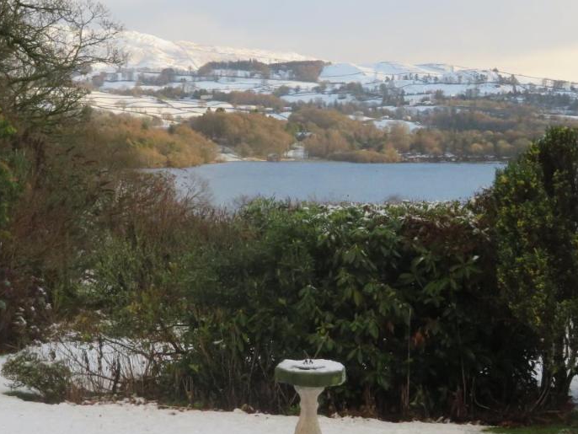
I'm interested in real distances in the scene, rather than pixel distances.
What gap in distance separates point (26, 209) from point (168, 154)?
1177 cm

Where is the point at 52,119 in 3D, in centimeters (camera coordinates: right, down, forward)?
(-582, -241, 2178)

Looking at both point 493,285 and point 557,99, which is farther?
point 557,99

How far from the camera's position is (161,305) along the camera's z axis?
427 inches

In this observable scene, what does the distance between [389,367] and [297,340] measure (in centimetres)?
104

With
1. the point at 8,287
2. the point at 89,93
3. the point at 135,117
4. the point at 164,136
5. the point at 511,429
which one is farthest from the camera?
the point at 135,117

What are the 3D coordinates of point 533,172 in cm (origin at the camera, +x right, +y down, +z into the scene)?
(252, -46, 953)

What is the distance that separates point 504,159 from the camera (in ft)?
34.4

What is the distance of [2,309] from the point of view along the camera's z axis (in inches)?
511

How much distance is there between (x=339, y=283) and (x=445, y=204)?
1611 millimetres

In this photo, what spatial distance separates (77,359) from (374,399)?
4001 mm

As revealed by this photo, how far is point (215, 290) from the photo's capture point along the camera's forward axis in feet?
33.5

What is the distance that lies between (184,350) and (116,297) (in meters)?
2.39

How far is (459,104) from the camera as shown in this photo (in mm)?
39215

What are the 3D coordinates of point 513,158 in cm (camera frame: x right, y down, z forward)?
(248, -65, 1023)

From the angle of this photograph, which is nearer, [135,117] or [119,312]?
[119,312]

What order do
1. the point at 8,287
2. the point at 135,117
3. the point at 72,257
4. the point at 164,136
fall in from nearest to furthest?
the point at 8,287 < the point at 72,257 < the point at 164,136 < the point at 135,117

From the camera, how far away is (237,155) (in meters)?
32.2

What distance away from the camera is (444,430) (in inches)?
368

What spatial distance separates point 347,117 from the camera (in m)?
41.0

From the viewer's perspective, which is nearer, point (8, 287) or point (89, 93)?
point (8, 287)

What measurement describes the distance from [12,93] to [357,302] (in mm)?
12618

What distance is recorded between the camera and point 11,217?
13.3 metres
